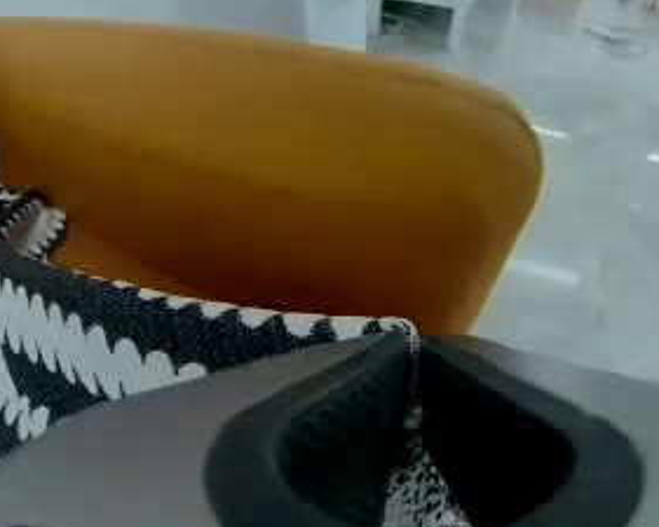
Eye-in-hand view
what depth is the surface at [174, 197] at
[A] 19 centimeters [B] 12 centimeters [C] 7 centimeters [D] 4 centimeters
Answer: [A] 19 centimeters
Quick one: depth of the surface at [589, 289]?
[A] 64 centimeters [B] 30 centimeters
Answer: [A] 64 centimeters
distance from the surface at [395, 261] to the surface at [589, 289]?
[A] 39 centimeters [B] 246 centimeters [C] 72 centimeters [D] 133 centimeters
Answer: [C] 72 centimeters
Say the depth of the surface at [296, 214].
[A] 8 centimeters [B] 16 centimeters
Answer: [B] 16 centimeters
What's the distance to the surface at [559, 153] from the camera position?
[A] 19 centimeters [B] 40 centimeters [C] 191 centimeters [D] 88 centimeters
Answer: [D] 88 centimeters
Let me know the depth of the surface at [395, 261].
[A] 15 centimeters [B] 39 centimeters [C] 9 centimeters [D] 24 centimeters
Answer: [A] 15 centimeters
distance camera the surface at [535, 296]
[A] 65 centimeters [B] 124 centimeters [C] 34 centimeters
Answer: [A] 65 centimeters
